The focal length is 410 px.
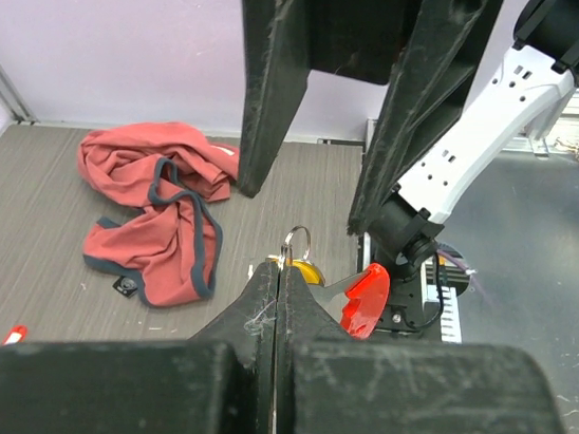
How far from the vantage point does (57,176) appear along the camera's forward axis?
28.62 inches

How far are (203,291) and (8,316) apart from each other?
0.284 m

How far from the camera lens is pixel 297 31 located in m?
0.155

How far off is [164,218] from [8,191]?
333 mm

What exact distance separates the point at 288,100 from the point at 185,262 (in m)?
0.454

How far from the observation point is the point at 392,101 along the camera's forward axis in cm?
13.3

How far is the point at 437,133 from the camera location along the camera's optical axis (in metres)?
0.173

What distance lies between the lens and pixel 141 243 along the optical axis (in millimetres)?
596

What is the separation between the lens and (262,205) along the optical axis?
2.202 ft

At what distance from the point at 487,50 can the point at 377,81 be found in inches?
22.31

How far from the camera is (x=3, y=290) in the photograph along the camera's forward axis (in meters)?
0.592

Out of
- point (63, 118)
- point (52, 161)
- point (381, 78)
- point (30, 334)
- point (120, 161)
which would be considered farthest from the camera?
point (63, 118)

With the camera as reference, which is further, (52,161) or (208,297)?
(52,161)

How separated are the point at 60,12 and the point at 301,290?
764mm

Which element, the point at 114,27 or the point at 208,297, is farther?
the point at 114,27

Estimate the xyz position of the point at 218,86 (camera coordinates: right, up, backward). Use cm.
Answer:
(-12.9, 23.7, -75.1)

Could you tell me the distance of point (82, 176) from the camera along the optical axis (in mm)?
663

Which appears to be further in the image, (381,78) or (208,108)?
(208,108)

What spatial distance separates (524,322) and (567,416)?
0.114 metres

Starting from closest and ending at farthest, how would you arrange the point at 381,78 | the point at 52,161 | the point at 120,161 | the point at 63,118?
the point at 381,78
the point at 120,161
the point at 52,161
the point at 63,118

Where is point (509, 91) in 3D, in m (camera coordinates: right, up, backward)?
(0.220, 0.125, -0.417)

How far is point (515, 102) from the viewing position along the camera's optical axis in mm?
414

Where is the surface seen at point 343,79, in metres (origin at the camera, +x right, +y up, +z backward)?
(0.092, 0.233, -0.709)
